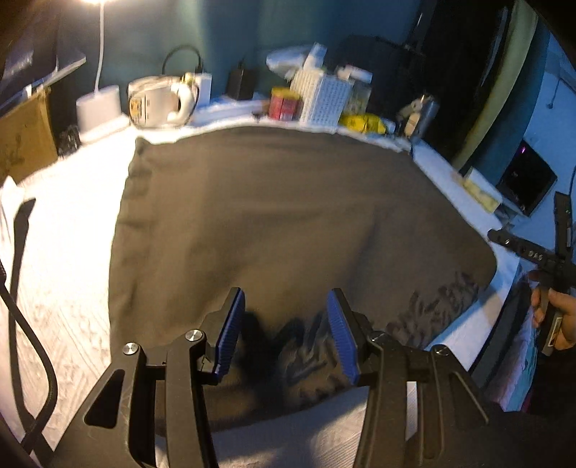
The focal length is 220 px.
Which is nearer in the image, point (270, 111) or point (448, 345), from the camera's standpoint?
point (448, 345)

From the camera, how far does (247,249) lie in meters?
0.172

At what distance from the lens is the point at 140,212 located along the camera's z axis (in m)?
0.176

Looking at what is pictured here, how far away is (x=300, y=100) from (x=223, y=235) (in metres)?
0.341

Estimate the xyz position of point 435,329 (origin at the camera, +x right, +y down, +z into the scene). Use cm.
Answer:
(14.8, 9.2, 17.0)

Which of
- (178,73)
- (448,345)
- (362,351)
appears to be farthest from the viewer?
(178,73)

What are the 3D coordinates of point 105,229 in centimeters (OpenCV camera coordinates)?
(-17.3, -0.8, 16.0)

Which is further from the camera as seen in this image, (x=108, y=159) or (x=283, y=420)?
(x=108, y=159)

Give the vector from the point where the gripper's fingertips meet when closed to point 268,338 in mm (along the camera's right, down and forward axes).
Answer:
(-11, 30, 0)

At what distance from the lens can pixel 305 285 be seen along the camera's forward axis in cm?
16.4

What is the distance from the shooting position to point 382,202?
0.915 feet

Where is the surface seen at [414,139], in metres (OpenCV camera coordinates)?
(0.366, -0.280, 0.507)

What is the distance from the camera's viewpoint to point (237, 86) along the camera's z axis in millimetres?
336

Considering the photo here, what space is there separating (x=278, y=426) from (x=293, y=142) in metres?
0.332

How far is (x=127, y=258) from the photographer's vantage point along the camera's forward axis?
146mm

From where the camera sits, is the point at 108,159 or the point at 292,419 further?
the point at 108,159

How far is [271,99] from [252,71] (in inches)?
2.73

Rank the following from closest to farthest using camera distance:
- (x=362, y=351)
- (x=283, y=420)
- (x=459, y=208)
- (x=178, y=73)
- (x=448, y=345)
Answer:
(x=362, y=351) → (x=283, y=420) → (x=448, y=345) → (x=178, y=73) → (x=459, y=208)

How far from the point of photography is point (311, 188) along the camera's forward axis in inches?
9.78

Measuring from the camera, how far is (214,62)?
11.51 inches

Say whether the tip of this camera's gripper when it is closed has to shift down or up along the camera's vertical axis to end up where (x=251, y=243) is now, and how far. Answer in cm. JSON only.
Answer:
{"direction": "up", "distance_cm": 3.0}

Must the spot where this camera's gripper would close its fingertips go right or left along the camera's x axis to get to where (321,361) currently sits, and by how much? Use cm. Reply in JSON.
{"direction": "right", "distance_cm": 2.3}

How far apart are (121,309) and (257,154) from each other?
0.737 feet

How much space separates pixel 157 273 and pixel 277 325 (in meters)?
0.094

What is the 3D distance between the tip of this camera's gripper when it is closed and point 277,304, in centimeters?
2.1

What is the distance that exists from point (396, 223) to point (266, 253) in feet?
0.601

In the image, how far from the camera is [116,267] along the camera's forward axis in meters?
0.139
